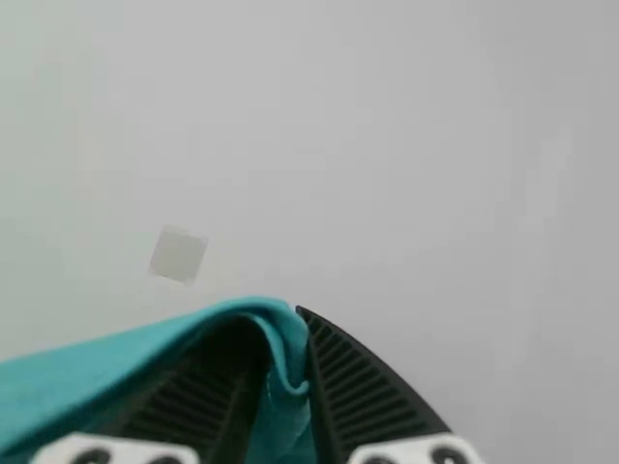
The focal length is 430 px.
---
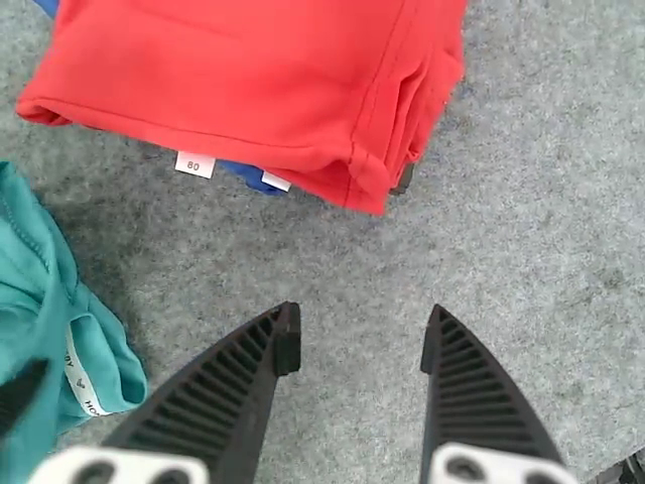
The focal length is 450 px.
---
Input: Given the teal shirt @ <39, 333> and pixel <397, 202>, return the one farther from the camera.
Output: Of the teal shirt @ <39, 333> and pixel <397, 202>, the one farther from the camera is pixel <397, 202>.
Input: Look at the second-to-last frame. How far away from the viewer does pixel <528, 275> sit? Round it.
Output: Pixel <528, 275> lies at roughly 61 cm from the camera.
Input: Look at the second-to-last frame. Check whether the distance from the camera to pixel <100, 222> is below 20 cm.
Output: no
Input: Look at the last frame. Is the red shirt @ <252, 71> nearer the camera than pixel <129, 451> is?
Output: no
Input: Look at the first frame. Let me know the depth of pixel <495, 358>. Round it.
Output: As far as I can tell, pixel <495, 358> is 60 cm from the camera.
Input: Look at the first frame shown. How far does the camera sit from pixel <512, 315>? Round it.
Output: Pixel <512, 315> sits 60 cm from the camera.
